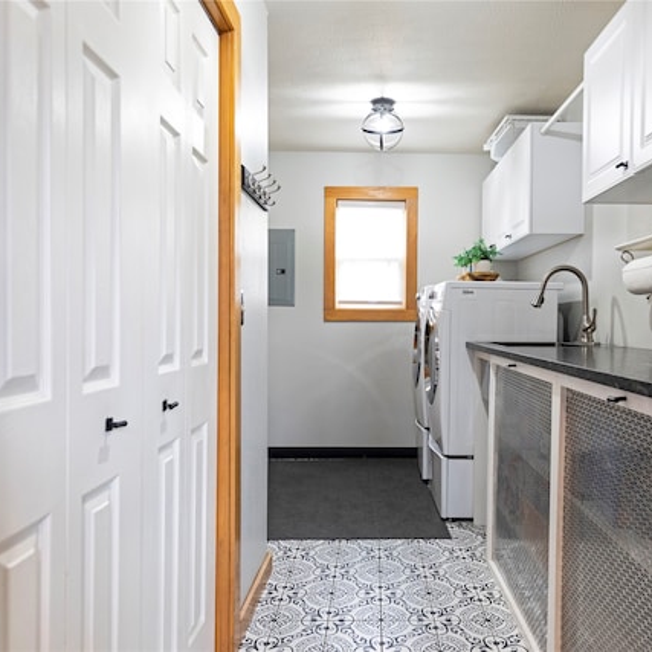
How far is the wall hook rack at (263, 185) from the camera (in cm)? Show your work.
Edge pixels: (265, 165), (265, 211)
Real span ≈ 16.8 cm
Span in the image = 211 - 165 = 46 px
Focal length ≈ 560 px
Depth = focal length * real span / span in the image = 560 * 16.8 / 46 = 204.5 cm
